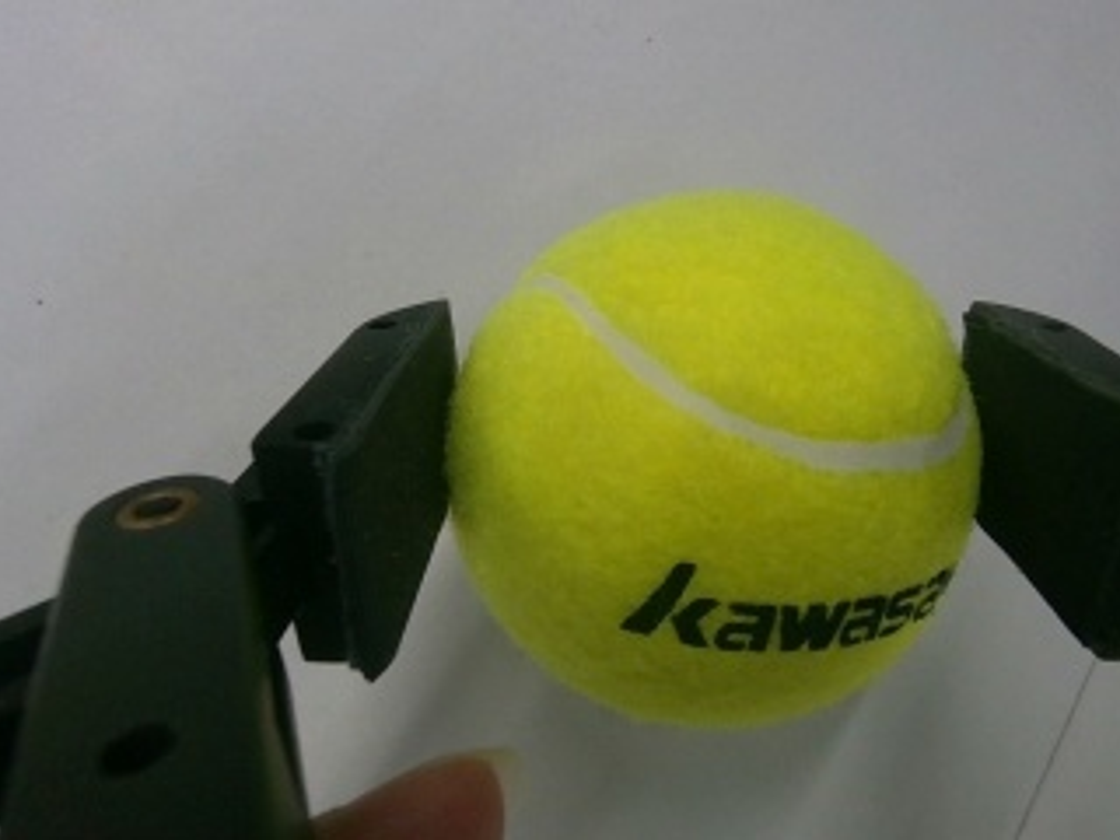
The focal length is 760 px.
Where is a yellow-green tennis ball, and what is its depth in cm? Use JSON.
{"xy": [712, 456], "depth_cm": 6.2}
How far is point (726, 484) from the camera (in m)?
0.062
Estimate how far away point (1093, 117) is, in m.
0.172
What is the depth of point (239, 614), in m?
0.058
